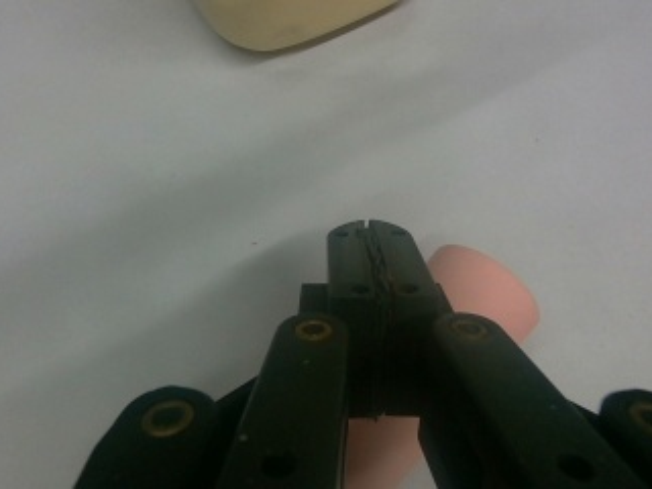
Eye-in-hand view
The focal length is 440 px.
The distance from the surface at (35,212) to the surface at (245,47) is 0.082 meters.
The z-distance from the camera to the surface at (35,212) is 0.131 meters.
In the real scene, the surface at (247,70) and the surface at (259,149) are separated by 0.030 meters, point to point.
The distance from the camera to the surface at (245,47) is 0.142 meters.
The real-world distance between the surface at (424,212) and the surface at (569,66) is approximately 0.080 meters.
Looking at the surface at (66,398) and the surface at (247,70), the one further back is the surface at (247,70).
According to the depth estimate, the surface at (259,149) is 0.141 meters from the camera.
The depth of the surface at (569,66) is 0.157 meters.
